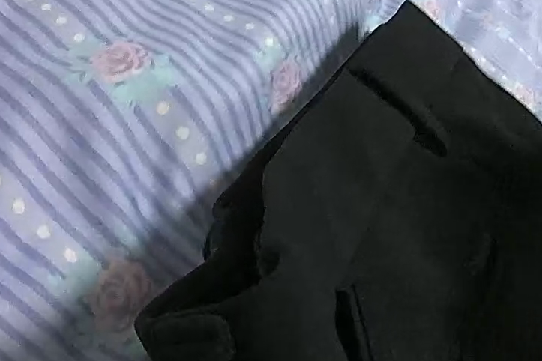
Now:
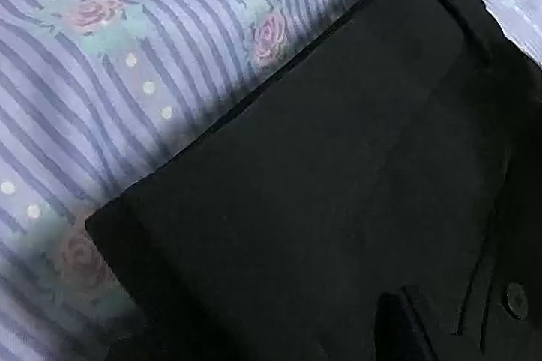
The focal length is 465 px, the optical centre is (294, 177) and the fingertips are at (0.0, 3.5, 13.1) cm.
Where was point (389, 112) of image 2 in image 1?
[383, 152]
